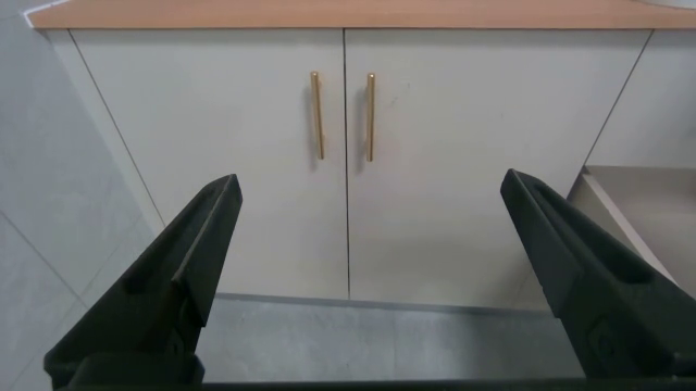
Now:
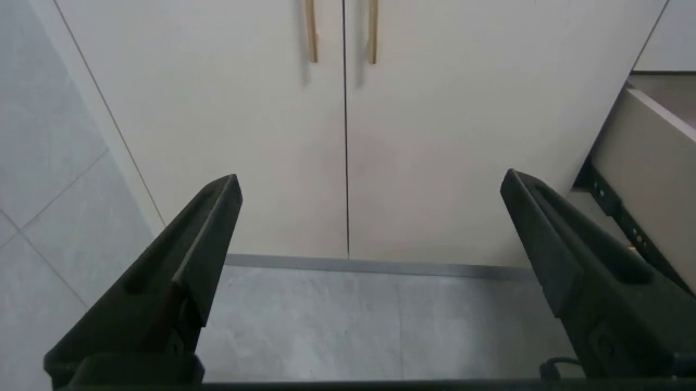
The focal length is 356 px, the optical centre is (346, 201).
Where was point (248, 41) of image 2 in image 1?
[265, 139]
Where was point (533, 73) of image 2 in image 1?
[504, 164]
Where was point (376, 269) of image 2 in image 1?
[374, 305]
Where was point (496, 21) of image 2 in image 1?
[472, 128]
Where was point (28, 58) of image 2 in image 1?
[83, 153]
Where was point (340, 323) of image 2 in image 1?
[342, 355]
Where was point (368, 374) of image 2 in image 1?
out of view
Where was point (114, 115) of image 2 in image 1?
[148, 189]
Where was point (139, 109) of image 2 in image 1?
[170, 184]
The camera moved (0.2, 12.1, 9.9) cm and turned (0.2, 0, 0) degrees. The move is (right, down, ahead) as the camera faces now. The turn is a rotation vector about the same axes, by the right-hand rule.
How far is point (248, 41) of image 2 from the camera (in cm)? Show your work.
Same point in image 1: (265, 139)
Lens distortion: small
With the camera's turn undone = (265, 139) rotated by (-0.2, 0, 0) degrees = (265, 140)
Parallax in y = 140 − 41 = 99 px
Pixels from centre = 140 − 201 = -61 px
Depth = (focal length × move down − pixels from centre × move ahead) / parallax = (356 × 12.1 − (-61) × 9.9) / 99 = (4307.6 − (-603.9)) / 99 = 4911.5 / 99 = 49.6 cm
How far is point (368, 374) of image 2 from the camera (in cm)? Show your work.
Same point in image 1: out of view, so can't triangulate
Depth by eye ≈ 70.8 cm
